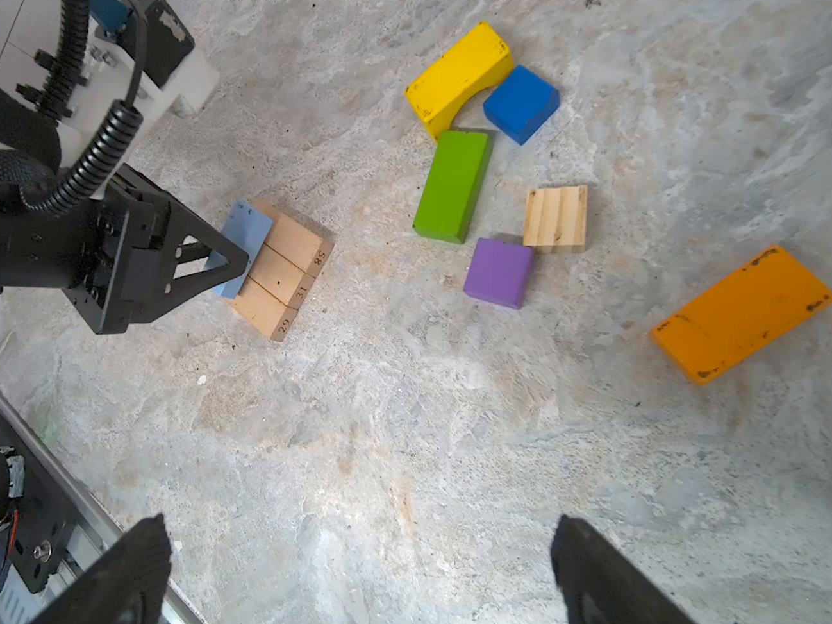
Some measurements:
### If the purple cube near (502, 263) slid a bit rightward in the camera's view, would the room between it and the gripper become larger or smaller?
Larger

### Of the two sideways gaps around the small ridged tan block near (557, 204), is the gap to the left border the smaller one?
No

### Going from the top of the image toward the bottom, which do you get to later: the green bar or the purple cube near (502, 263)?
The purple cube

### Suppose a grasp at the current spot misses the green bar. Seen from the camera, which side of the green bar did the empty grasp land on, right or left?
Left

### With a gradient filter shading the upper part of the frame, which of the green bar or the purple cube near (502, 263) receives heavier shading?
The green bar

